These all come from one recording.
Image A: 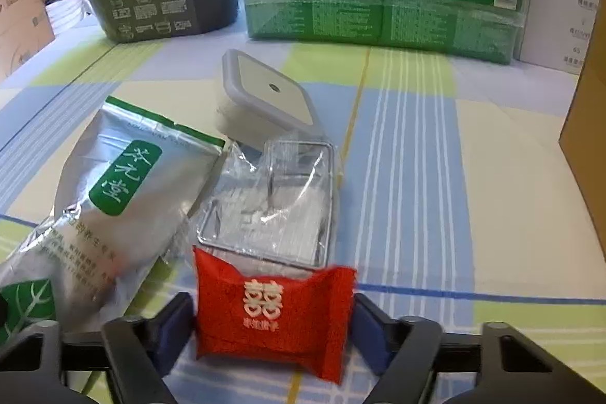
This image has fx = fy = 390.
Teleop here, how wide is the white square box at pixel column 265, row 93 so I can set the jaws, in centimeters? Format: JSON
{"result_cm": 5.6}
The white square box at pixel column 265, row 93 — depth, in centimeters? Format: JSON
{"result_cm": 20.4}
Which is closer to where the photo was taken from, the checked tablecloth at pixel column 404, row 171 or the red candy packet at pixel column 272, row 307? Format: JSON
{"result": "red candy packet"}
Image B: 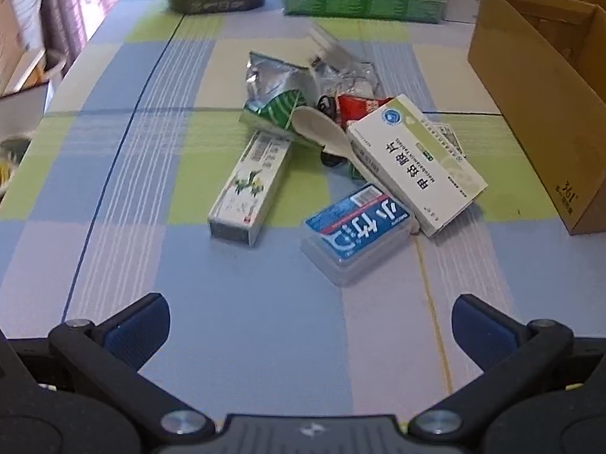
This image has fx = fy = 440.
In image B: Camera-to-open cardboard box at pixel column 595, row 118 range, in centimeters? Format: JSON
{"result_cm": 32.7}
